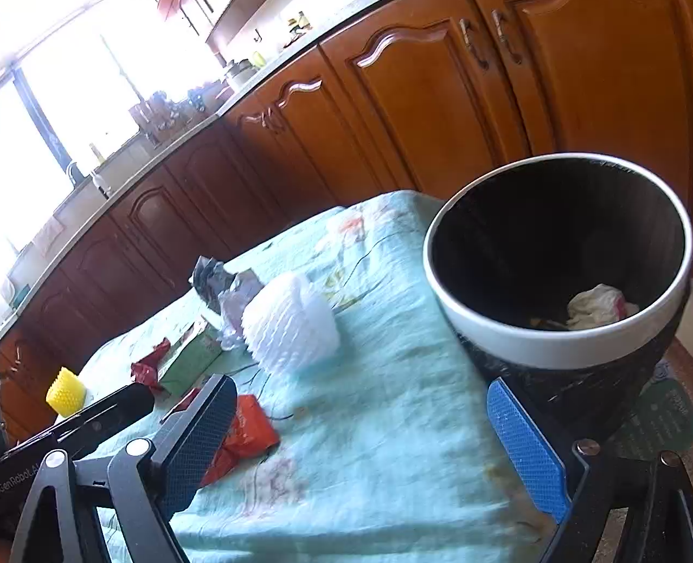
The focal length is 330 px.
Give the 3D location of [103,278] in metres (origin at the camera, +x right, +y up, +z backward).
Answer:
(-1.108, 0.018, -1.232)

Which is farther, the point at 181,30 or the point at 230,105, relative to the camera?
the point at 181,30

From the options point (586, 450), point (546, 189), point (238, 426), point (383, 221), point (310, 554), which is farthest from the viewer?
point (383, 221)

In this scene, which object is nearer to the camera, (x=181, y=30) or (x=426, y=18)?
(x=426, y=18)

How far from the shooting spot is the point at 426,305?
22.2 cm

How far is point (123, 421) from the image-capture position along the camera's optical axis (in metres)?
0.144

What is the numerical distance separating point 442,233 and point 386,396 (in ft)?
0.437

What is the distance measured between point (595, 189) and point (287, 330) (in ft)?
0.899

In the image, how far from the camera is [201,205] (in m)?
1.435

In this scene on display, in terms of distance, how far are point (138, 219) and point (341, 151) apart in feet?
3.189

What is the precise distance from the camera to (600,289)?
0.208m

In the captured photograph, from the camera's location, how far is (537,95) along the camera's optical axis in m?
0.472

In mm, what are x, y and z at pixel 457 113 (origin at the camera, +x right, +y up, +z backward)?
(237, 367, -635)

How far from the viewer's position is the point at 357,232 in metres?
0.357

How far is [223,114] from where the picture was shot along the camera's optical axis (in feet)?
4.395

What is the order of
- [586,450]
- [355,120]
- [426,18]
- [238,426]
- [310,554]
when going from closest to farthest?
[586,450]
[310,554]
[238,426]
[426,18]
[355,120]

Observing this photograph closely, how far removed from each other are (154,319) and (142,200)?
1.041 m

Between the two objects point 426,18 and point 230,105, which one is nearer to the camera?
point 426,18

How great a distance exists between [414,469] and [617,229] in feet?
0.818

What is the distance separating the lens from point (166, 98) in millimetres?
1475

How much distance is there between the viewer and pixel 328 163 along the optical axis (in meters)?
1.114

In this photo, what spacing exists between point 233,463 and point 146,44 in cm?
244.0

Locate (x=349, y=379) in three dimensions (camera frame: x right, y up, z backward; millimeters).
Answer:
(2, -63, -210)
